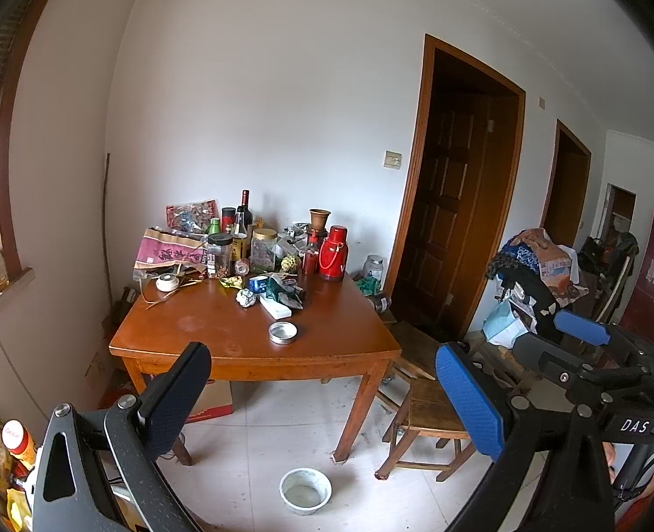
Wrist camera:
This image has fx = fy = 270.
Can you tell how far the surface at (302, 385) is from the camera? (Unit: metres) 1.382m.
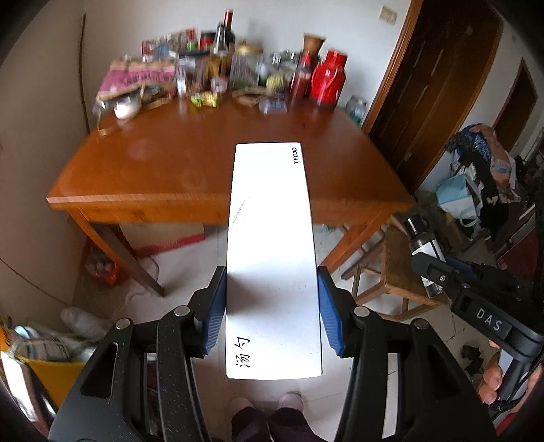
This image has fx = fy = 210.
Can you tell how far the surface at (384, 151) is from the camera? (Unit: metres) 1.763m.
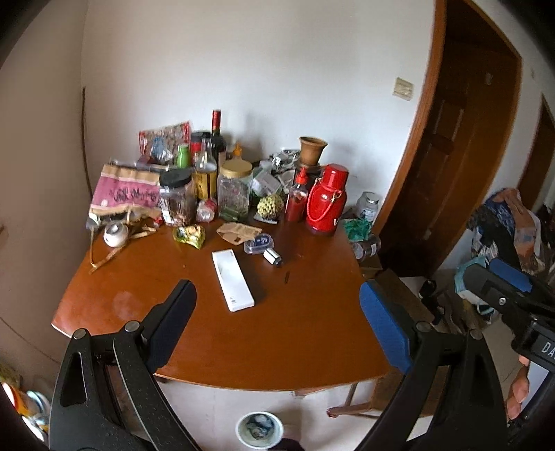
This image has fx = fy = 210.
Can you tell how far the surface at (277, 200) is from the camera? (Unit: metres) 0.624m.
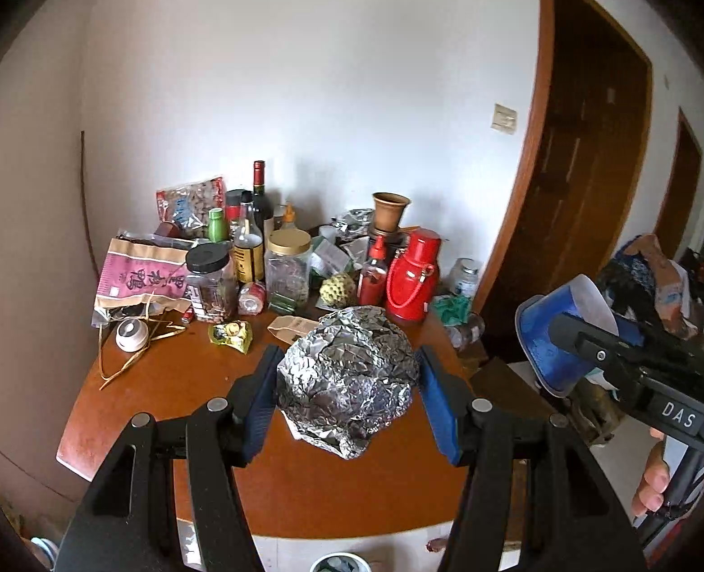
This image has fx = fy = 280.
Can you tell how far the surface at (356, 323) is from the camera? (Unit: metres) 0.103m.
